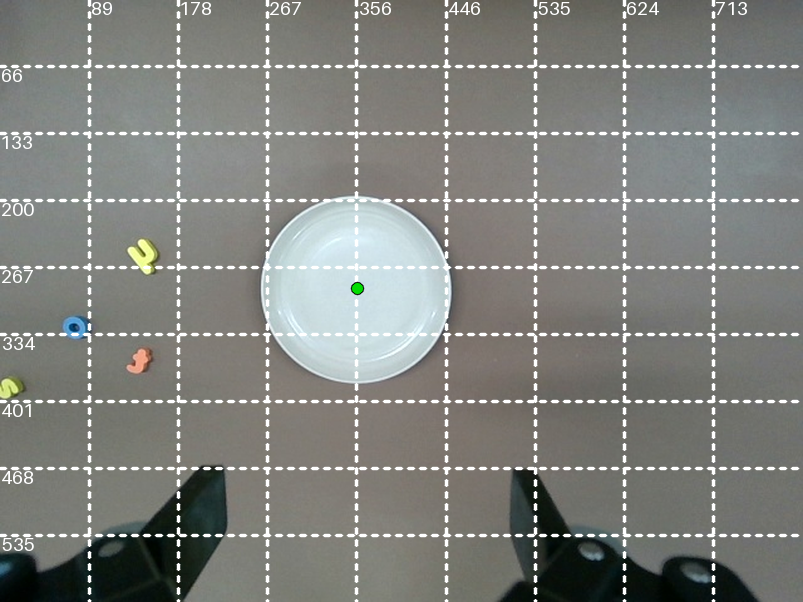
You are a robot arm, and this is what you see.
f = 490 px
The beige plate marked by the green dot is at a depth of 0.526 m.
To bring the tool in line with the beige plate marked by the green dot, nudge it left.
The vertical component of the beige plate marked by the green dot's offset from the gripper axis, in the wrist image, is 0.032 m up.
